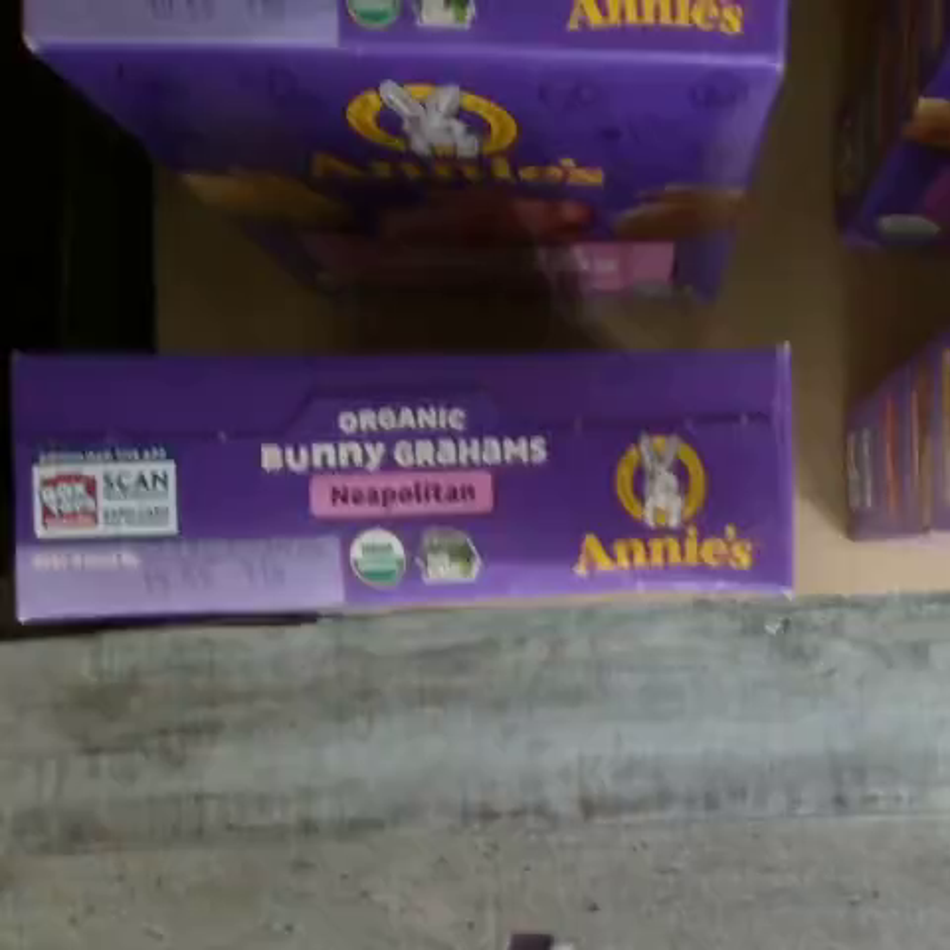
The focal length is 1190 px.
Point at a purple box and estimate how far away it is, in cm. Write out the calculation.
Pixel: (187, 483)
Edge pixels: (15, 489), (791, 480)
Apparent span = √((791 − 15)² + (489 − 480)²) = 776 px
Physical span ≈ 13.5 cm
Depth = focal length × physical span ÷ apparent span = 1190 × 13.5 ÷ 776 = 20.7 cm
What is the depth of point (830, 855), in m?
0.47
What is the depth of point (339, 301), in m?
0.41
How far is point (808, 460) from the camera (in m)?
0.41
